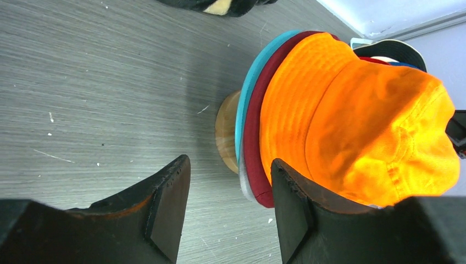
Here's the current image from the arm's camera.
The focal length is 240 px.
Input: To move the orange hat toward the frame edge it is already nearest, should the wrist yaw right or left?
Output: left
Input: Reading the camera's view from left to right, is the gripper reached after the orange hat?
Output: no
